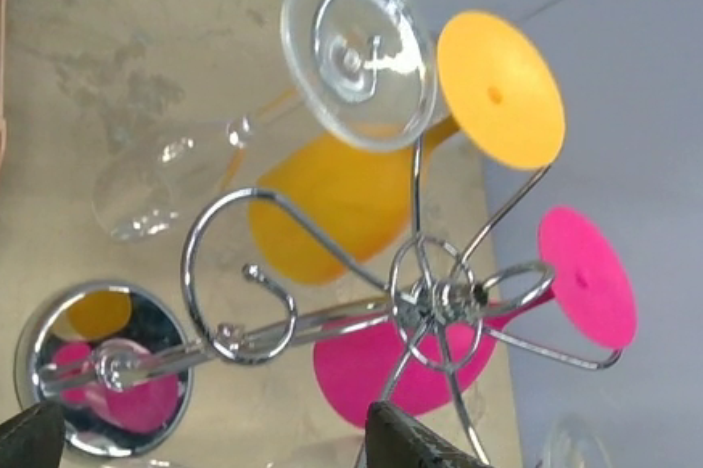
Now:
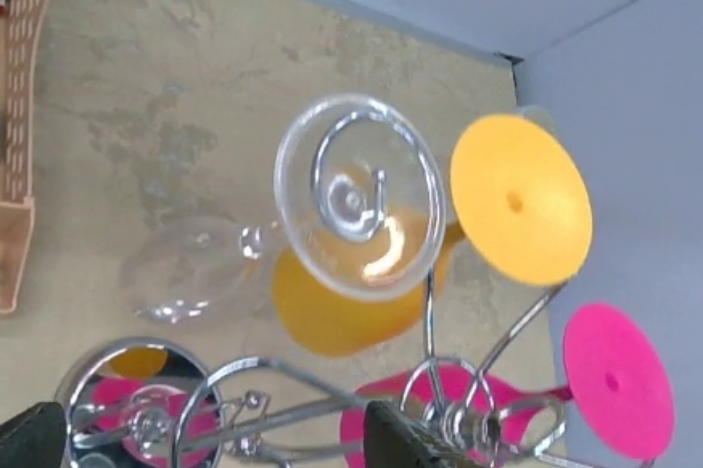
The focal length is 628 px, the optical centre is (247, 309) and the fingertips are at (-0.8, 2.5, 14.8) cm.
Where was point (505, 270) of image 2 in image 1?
[491, 153]
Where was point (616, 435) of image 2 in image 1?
[588, 326]
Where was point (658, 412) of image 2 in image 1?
[623, 310]
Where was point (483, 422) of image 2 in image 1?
[470, 292]
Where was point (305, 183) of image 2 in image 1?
[307, 44]
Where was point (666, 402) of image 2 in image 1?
[630, 303]
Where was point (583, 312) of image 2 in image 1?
[553, 214]
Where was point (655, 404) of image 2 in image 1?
[620, 303]
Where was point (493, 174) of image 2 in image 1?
[474, 67]
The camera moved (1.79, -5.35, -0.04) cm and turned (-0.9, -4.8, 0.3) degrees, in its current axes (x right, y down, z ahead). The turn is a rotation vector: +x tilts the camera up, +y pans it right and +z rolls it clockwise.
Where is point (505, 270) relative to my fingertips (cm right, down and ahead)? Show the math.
In image 1: (491, 153)
Lens distortion: small
Corrected for the turn = (491, 153) rotated by (0.9, 4.8, -0.3) degrees = (554, 135)
Parallax in y = 135 - 270 = -135 px
Pixels from centre = 135 - 309 = -174 px
Depth = (focal length * move down - pixels from centre * move ahead) / parallax = (628 * (-5.35) - (-174) * (-0.04)) / (-135) = (-3359.8 - 6.96) / (-135) = -3366.76 / (-135) = 24.9 cm
Right of the camera = (x - centre x) * depth / focal length = (505 - 247) * 24.9 / 628 = 10.2 cm
Down from the camera = (y - centre y) * depth / focal length = (270 - 309) * 24.9 / 628 = -1.5 cm
From the fingertips = (right, down, depth) - fingertips = (10.2, -1.5, 24.9) - (-0.8, 2.5, 14.8) = (11.0, -4.0, 10.1) cm
Between the fingers? no
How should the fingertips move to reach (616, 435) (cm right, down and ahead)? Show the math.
In image 1: (588, 326)
Lens distortion: small
Corrected for the turn = (588, 326) rotated by (0.9, 4.8, -0.3) degrees = (659, 315)
Parallax in y = 315 - 435 = -120 px
Pixels from centre = 315 - 309 = 6 px
Depth = (focal length * move down - pixels from centre * move ahead) / parallax = (628 * (-5.35) - 6 * (-0.04)) / (-120) = (-3359.8 - (-0.24)) / (-120) = -3359.56 / (-120) = 28.0 cm
Right of the camera ≈ 16.7 cm
Down from the camera ≈ 5.7 cm
From the fingertips = (right, down, depth) - fingertips = (16.7, 5.7, 28.0) - (-0.8, 2.5, 14.8) = (17.5, 3.2, 13.2) cm
Between the fingers? no
